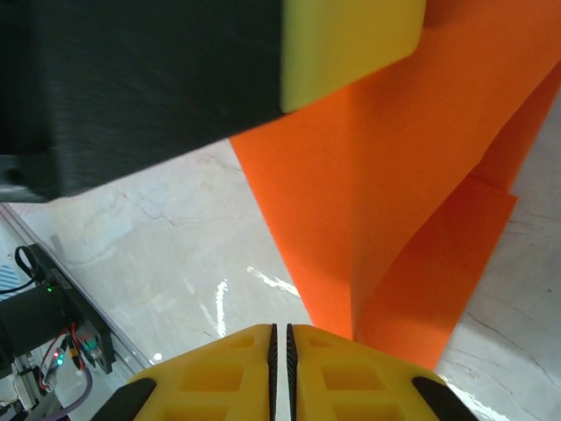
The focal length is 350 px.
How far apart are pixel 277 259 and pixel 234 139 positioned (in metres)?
0.050

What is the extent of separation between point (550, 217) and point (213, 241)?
4.98 inches

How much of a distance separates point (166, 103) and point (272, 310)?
119mm

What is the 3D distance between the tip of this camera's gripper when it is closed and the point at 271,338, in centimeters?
1.3

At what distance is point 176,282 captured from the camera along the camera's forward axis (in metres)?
0.203

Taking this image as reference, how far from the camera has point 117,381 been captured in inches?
14.76

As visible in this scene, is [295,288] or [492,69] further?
[295,288]

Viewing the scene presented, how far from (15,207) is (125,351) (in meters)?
0.285

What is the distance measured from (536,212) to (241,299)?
122 mm

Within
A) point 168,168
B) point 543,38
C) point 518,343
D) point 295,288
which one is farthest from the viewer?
point 168,168

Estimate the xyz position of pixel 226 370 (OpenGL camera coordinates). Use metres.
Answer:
(-0.010, -0.032, -0.070)

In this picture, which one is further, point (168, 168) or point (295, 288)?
point (168, 168)

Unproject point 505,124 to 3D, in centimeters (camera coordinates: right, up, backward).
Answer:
(4.9, 1.9, -7.3)

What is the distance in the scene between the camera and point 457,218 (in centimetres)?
8.4

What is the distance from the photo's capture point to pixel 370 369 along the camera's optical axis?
0.069 metres

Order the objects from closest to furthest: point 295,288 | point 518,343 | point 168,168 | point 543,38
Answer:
point 543,38 → point 518,343 → point 295,288 → point 168,168

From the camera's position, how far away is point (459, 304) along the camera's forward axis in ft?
0.297

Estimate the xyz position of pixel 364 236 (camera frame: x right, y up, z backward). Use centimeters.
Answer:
(2.3, -0.6, -9.1)

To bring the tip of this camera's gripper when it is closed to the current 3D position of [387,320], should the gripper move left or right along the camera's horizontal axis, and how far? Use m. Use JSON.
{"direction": "right", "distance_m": 0.032}

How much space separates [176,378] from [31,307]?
1.246ft

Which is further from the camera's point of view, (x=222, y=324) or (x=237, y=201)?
(x=222, y=324)

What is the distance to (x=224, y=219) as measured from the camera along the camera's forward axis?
0.151 metres

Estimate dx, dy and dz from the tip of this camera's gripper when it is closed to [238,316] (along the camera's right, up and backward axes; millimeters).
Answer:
(-20, -16, -75)

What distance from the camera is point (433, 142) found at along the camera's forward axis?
7.4 centimetres

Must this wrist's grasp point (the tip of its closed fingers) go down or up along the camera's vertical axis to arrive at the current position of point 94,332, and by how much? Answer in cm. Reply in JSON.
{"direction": "down", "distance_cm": 8.6}

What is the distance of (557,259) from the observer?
7.4 centimetres

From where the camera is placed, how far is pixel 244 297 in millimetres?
160
